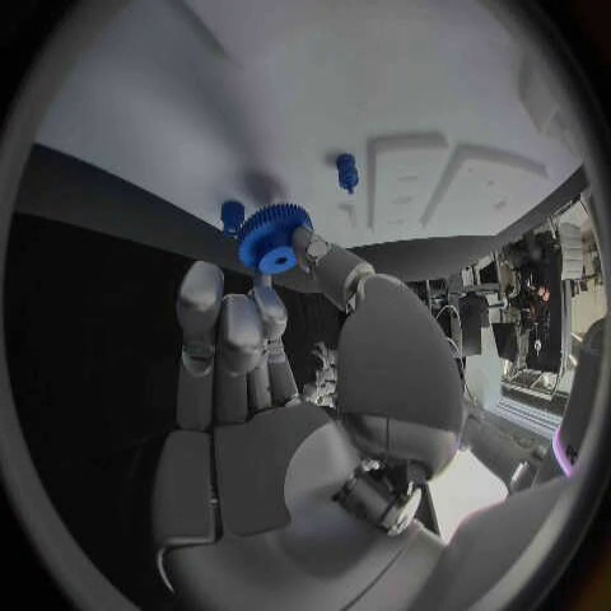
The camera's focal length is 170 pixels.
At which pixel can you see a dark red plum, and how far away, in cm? not in frame
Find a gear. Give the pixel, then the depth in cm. (271, 237), 11.7 cm
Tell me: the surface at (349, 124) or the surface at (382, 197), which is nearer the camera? the surface at (349, 124)
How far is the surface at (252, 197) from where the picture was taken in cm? approximately 13.4 cm
